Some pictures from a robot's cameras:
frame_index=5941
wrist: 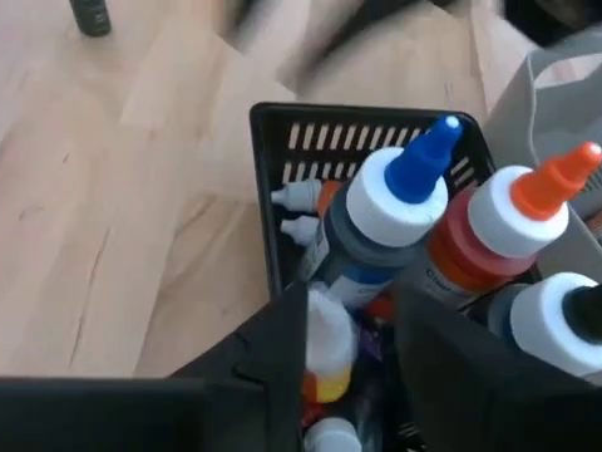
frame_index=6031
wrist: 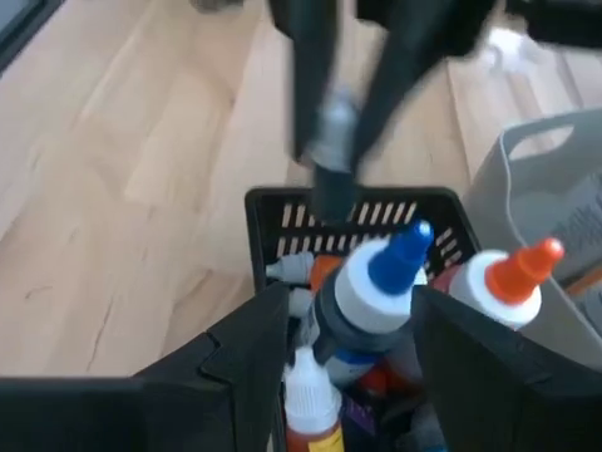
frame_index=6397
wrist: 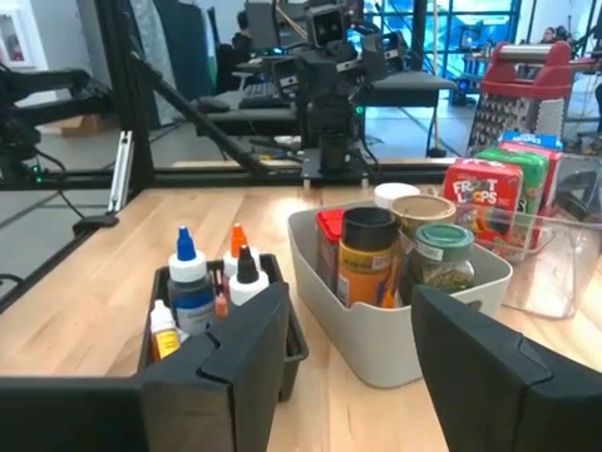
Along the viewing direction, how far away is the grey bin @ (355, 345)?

31.3 centimetres.

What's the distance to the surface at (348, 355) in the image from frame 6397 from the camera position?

33.4 centimetres.

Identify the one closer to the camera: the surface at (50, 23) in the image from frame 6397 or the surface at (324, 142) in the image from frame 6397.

The surface at (324, 142) in the image from frame 6397.

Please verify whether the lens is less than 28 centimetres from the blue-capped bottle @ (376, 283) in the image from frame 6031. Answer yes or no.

Yes.

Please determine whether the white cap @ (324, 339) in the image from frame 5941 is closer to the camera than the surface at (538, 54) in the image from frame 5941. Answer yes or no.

Yes.

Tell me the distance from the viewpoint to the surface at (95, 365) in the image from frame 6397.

35.1 centimetres.

